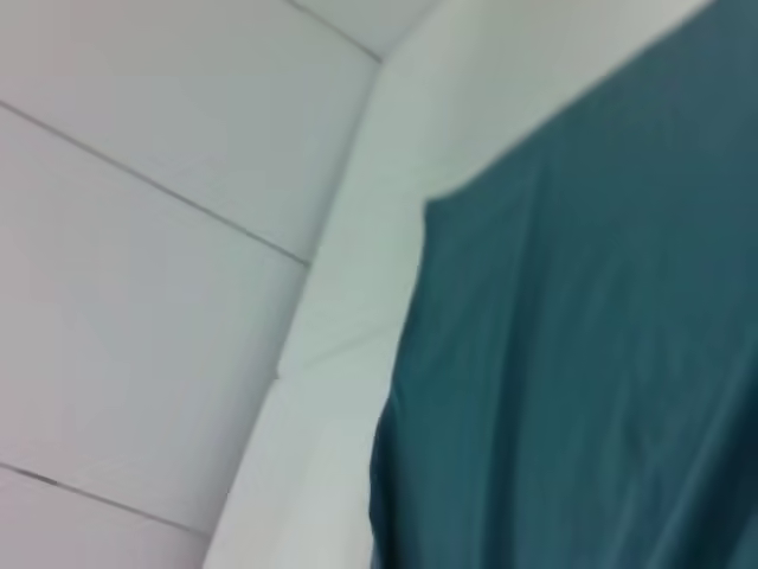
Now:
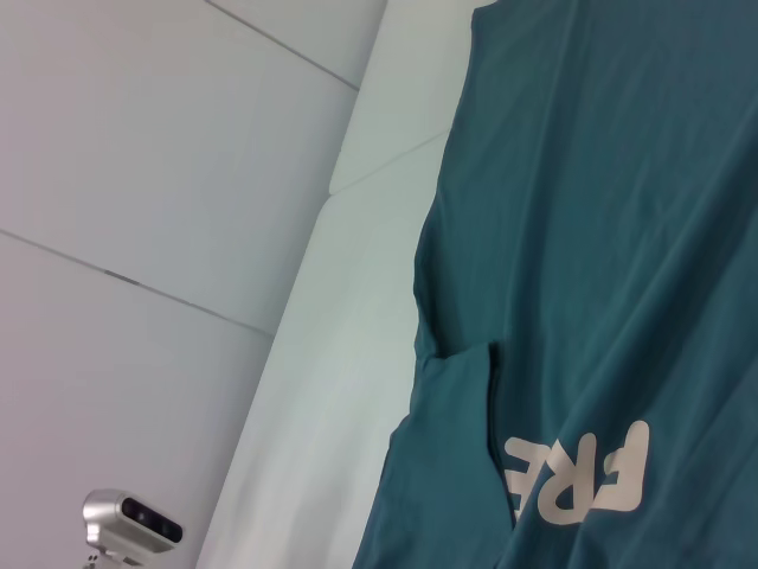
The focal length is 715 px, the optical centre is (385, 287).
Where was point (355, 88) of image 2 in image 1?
[305, 264]
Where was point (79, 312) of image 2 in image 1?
out of view
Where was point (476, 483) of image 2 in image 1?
out of view
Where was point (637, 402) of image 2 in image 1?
out of view
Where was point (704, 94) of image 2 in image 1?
[682, 313]
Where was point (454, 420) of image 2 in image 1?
out of view
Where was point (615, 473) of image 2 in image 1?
out of view
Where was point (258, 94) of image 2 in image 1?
[204, 271]
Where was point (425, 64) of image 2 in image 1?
[377, 246]
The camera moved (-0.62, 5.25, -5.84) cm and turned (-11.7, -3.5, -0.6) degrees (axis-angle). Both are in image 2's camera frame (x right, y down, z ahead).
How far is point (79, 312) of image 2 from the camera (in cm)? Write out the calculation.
Match in image 1: out of view, so can't triangulate
Depth by eye ≈ 94.5 cm
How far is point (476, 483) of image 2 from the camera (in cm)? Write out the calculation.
Match in image 1: out of view, so can't triangulate
Depth by eye ≈ 45.5 cm
